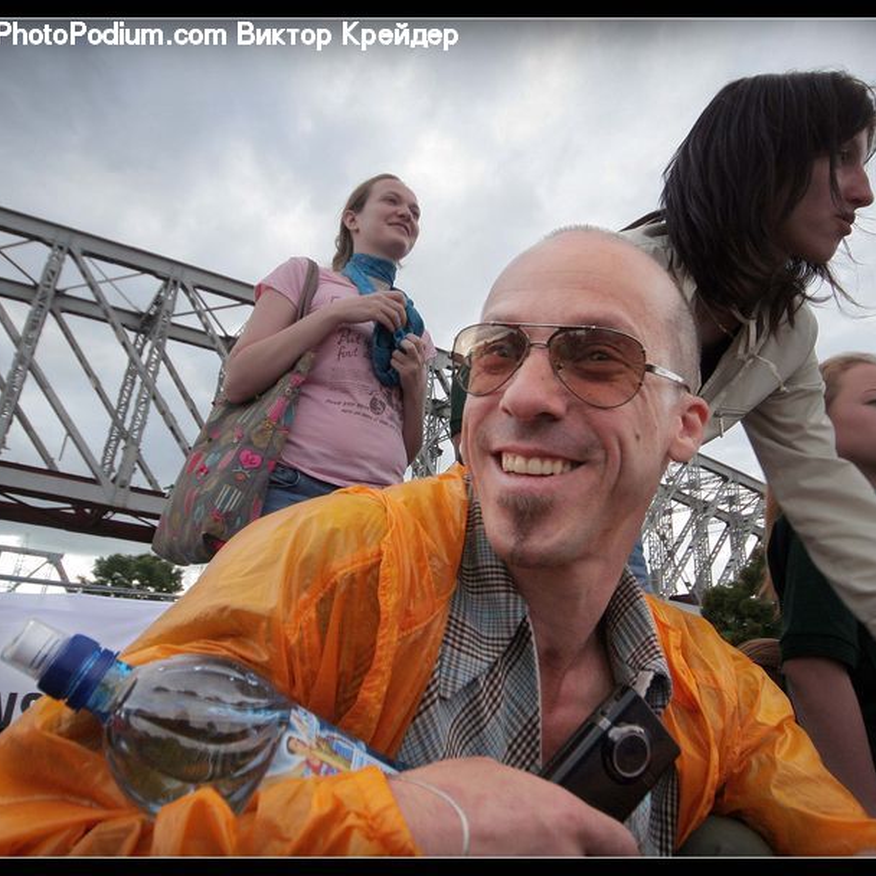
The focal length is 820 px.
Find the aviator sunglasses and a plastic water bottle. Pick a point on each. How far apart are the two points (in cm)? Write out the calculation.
Aviator sunglasses: at (566, 352), depth ≈ 49.6 cm
Plastic water bottle: at (186, 721), depth ≈ 36.1 cm
Difference across the image ≈ 25.1 cm
Depth difference = 49.6 - 36.1 = 13.5 cm
Straight-line distance = sqrt(difference across the image^2 + depth difference^2) = sqrt(25.1^2 + 13.5^2) = 28.5 cm
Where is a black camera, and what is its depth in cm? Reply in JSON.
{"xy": [614, 755], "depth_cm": 44.2}
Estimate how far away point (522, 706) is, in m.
0.476
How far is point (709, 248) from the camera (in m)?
0.645
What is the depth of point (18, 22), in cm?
54.2
